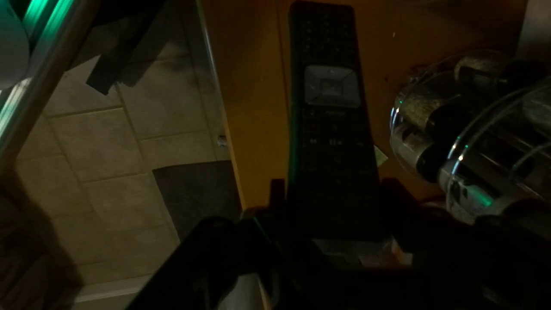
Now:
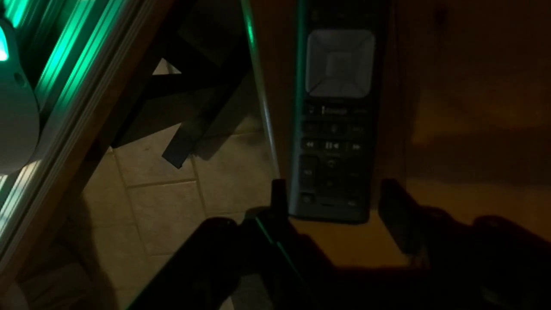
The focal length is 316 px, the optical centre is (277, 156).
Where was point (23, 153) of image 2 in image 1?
[16, 71]
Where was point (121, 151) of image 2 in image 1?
hidden
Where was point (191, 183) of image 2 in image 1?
[118, 110]
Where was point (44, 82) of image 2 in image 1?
[31, 16]
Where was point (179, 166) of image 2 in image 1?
[105, 93]
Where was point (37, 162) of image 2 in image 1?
[28, 79]
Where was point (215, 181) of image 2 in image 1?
[143, 107]
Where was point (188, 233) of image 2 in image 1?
[120, 158]
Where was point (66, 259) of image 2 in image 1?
out of view
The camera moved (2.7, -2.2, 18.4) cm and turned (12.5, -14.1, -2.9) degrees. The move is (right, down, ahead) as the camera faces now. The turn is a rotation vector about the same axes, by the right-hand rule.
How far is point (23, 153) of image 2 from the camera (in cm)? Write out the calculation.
Match in image 1: (16, 71)
Lens distortion: small
Without the rotation = (16, 71) rotated by (-12.5, 14.1, 2.9) degrees = (135, 140)
Shift in x = 135 − 23 = 112 px
Pixels from centre = 135 − 277 = -142 px
Depth = (focal length × move right − pixels from centre × move ahead) / shift = (316 × 2.7 − (-142) × 18.4) / 112 = (853.2 − (-2612.8)) / 112 = 3466 / 112 = 30.9 cm
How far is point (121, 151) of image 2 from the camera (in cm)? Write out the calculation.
Match in image 1: hidden, so can't triangulate
Depth ≈ 125.6 cm
